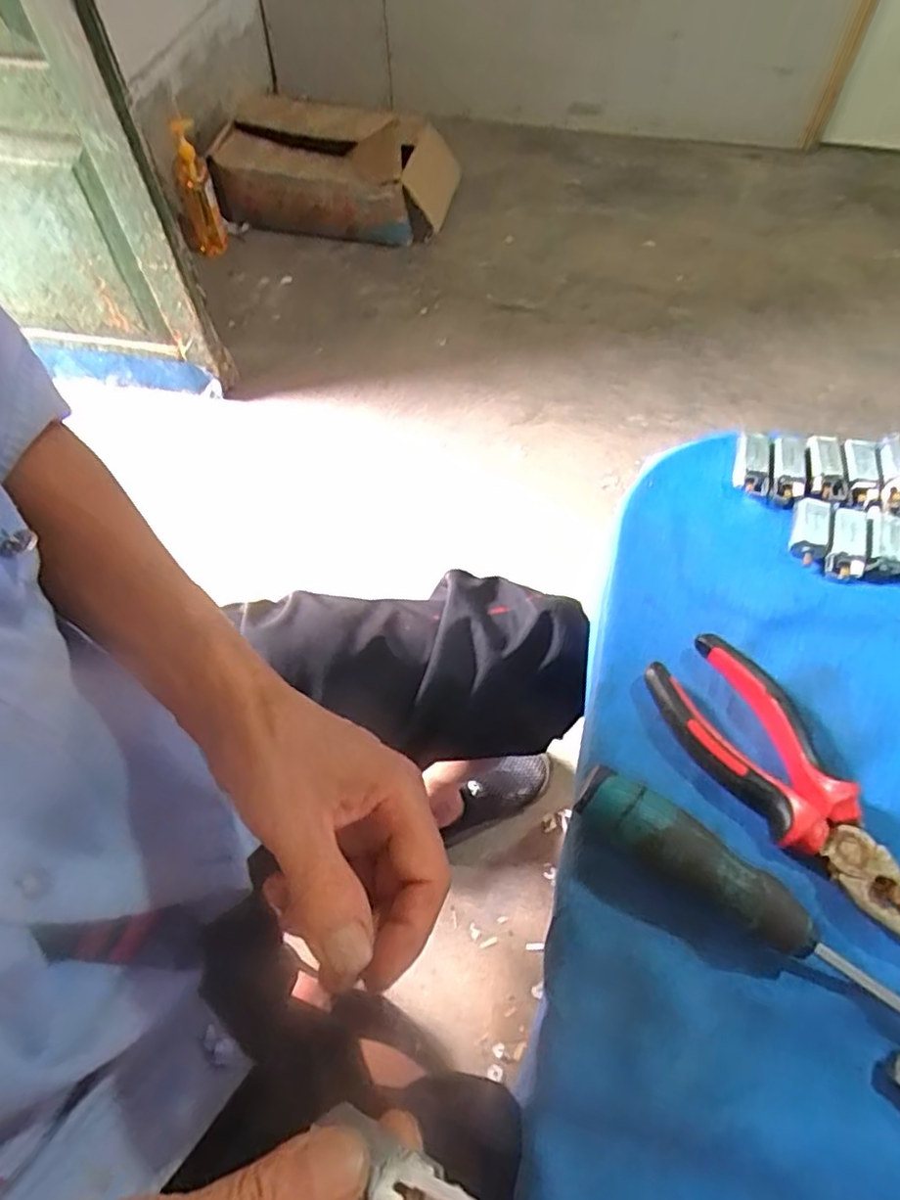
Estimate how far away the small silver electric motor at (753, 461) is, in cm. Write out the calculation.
Edges: (756, 433), (753, 496)
Real size ≈ 4.0 cm
Size in pixels = √((756 - 753)² + (496 - 433)²) = 63 px
Focal length ≈ 650 px
Depth = focal length · real size / size in pixels = 650 · 4.0 / 63 = 41.3 cm
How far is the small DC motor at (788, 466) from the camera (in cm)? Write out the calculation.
Edges: (791, 435), (787, 505)
Real size ≈ 4.3 cm
Size in pixels = √((791 - 787)² + (505 - 435)²) = 70 px
Depth = focal length · real size / size in pixels = 650 · 4.3 / 70 = 39.9 cm
